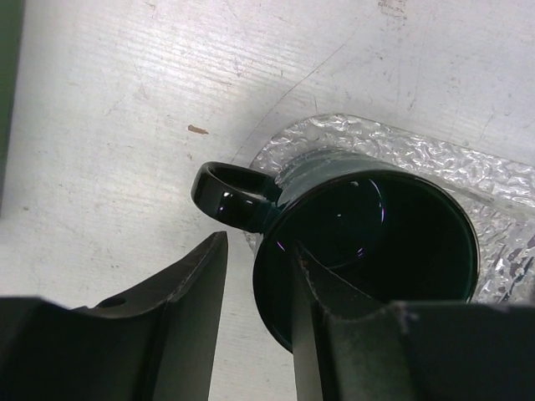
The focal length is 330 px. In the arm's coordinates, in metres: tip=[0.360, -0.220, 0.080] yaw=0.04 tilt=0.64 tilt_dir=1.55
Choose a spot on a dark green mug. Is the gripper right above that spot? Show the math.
Dark green mug: pixel (376, 223)
Where the gripper would land: (254, 242)
Error right in the picture ≈ 0.072 m
Error up in the picture ≈ -0.004 m
Picture right, in the arm's axes = (cos(yaw), sin(yaw)) = (cos(0.04), sin(0.04)) = (0.999, 0.040)
Picture up, in the arm's axes = (-sin(yaw), cos(yaw)) = (-0.040, 0.999)
Move = error right × picture right + error up × picture up = 0.072 × (0.999, 0.040) + (-0.004) × (-0.040, 0.999) = (0.072, -0.001) m
New position = tip + move = (0.360, -0.220) + (0.072, -0.001) = (0.432, -0.221) m
Length of the move = √(0.072² + (-0.001)²) = 0.072 m
Lined up (within 0.02 m)? 0.072 ≥ 0.02, so no
